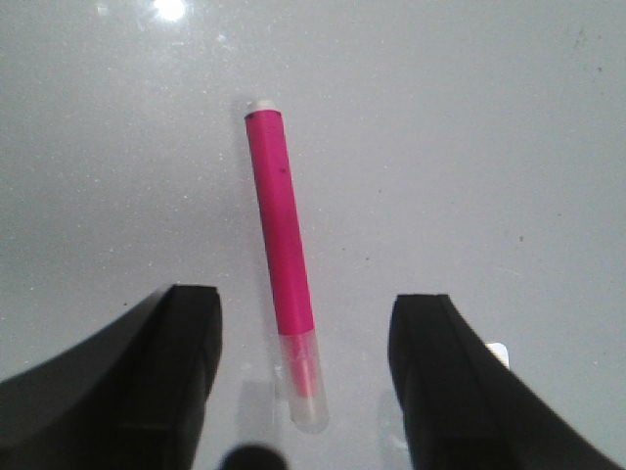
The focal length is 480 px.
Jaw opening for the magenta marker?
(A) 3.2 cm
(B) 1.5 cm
(B)
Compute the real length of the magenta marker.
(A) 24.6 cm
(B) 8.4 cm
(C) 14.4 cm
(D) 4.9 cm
(C)
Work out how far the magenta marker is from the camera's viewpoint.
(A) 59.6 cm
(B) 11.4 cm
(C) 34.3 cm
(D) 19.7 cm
(D)
